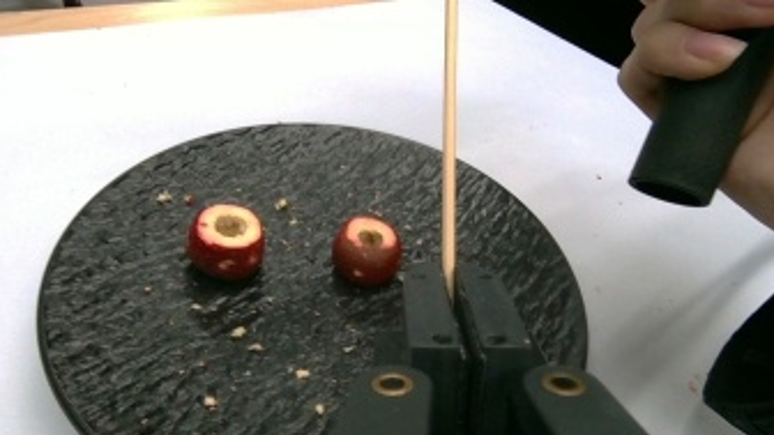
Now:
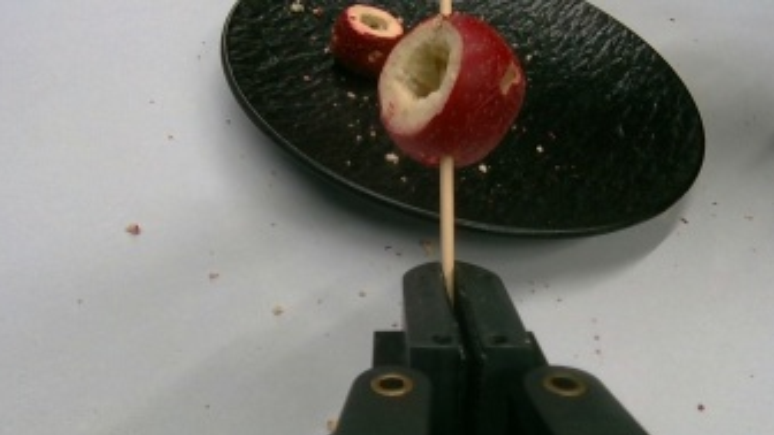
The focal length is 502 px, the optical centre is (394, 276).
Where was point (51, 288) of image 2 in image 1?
out of view
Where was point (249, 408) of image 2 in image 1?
out of view
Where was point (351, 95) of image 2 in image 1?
[196, 307]
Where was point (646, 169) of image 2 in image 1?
hidden
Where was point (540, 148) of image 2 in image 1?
hidden
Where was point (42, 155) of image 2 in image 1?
out of view
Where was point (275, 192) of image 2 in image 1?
out of view
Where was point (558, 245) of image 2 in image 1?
out of view
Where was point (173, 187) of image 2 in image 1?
out of view
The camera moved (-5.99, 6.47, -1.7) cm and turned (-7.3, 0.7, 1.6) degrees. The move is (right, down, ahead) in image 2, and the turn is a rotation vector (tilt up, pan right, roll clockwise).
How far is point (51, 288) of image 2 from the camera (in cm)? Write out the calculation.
Match in image 1: out of view, so can't triangulate
Estimated depth ≈ 14.5 cm
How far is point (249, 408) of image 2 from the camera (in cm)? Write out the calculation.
Match in image 1: out of view, so can't triangulate
Estimated depth ≈ 13.3 cm
